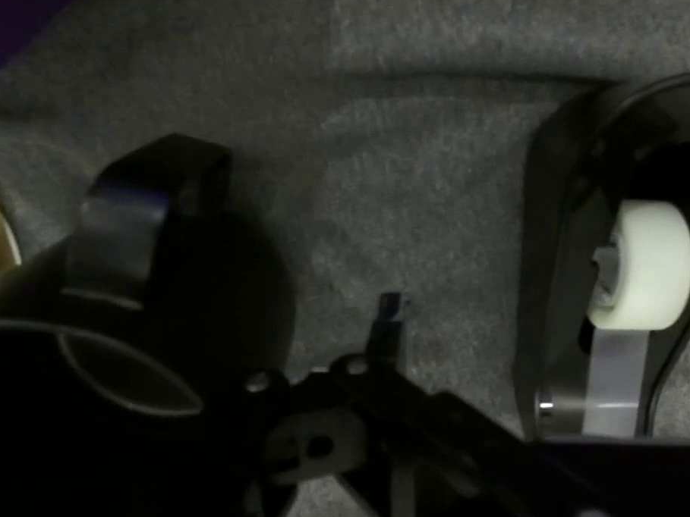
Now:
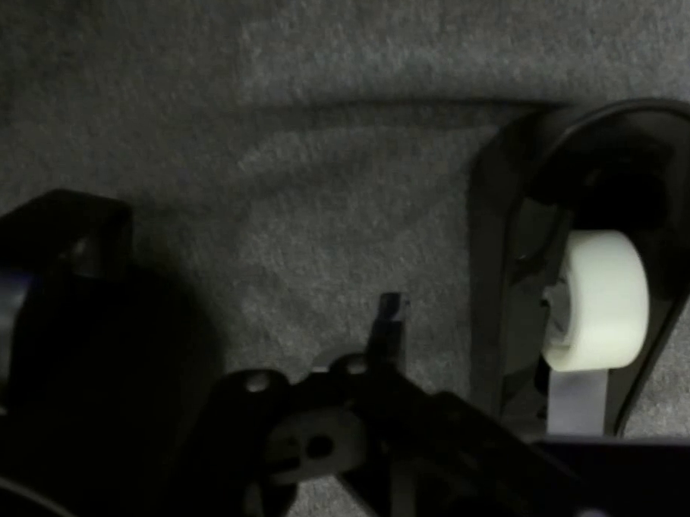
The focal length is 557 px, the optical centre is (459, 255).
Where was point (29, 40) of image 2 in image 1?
[149, 4]
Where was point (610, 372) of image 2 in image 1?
[651, 334]
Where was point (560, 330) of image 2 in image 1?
[606, 291]
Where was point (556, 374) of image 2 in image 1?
[599, 332]
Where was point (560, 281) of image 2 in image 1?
[610, 245]
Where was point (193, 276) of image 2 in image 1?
[273, 226]
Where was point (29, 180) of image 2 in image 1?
[139, 130]
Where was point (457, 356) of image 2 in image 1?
[504, 318]
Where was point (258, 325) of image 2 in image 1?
[326, 275]
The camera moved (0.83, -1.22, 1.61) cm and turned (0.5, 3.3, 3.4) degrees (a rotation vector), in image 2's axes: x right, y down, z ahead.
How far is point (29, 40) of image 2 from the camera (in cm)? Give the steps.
Same point in image 1: (149, 4)
Lens distortion: small
Without the rotation = (149, 4) rotated by (-0.5, -3.3, -3.4) degrees = (92, 21)
Disparity in x = 92 − 29 = 63 px
Pixels from centre = 92 − 459 = -367 px
Depth = (focal length × move right − pixels from centre × move ahead) ÷ disparity = (557 × 0.83 − (-367) × 1.61) ÷ 63 = (462.31 − (-590.87)) ÷ 63 = 1053.18 ÷ 63 = 16.7 cm
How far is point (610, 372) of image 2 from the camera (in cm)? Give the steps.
Same point in image 1: (651, 334)
Lens distortion: small
Without the rotation = (651, 334) rotated by (-0.5, -3.3, -3.4) degrees = (620, 327)
Disparity in y = 327 − 372 = -45 px
Pixels from centre = 327 − 255 = 72 px
Depth = (focal length × move down − pixels from centre × move ahead) ÷ disparity = (557 × (-1.22) − 72 × 1.61) ÷ (-45) = (-679.54 − 115.92) ÷ (-45) = -795.46 ÷ (-45) = 17.7 cm
